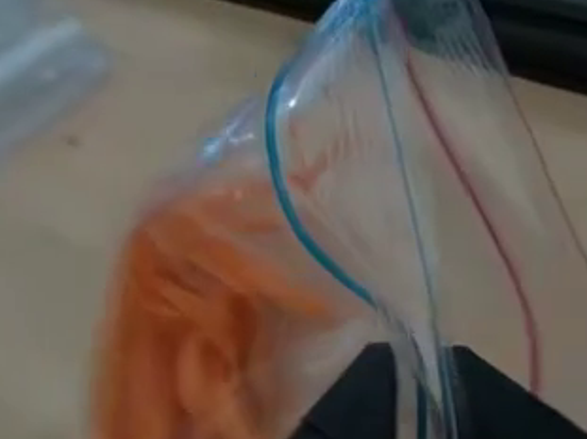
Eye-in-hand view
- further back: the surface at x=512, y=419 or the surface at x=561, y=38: the surface at x=561, y=38
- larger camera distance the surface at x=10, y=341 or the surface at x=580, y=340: the surface at x=10, y=341
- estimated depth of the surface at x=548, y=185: 19 cm
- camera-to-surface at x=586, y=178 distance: 19 cm
